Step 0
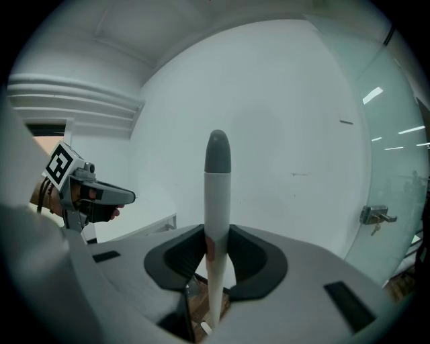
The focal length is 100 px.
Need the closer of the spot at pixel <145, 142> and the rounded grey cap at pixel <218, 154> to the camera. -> the rounded grey cap at pixel <218, 154>
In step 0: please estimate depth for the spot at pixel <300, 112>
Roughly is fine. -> 36cm
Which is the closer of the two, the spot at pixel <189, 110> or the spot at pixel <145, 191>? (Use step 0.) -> the spot at pixel <189, 110>
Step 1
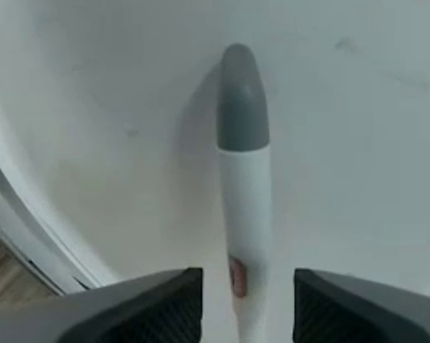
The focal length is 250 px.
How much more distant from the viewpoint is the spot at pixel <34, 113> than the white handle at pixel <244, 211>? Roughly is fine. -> 13cm
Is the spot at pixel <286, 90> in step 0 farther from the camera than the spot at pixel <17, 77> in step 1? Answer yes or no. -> yes
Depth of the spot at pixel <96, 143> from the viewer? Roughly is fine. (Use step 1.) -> 21cm
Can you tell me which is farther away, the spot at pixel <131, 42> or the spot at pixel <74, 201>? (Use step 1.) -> the spot at pixel <74, 201>
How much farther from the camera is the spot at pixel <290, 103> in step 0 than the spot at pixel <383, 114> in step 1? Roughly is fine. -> 29cm
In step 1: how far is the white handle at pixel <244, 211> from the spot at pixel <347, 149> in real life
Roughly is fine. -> 6cm
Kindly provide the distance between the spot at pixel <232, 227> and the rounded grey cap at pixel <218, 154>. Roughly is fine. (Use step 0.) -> 7cm
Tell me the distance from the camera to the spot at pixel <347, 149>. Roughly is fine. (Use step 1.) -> 11cm
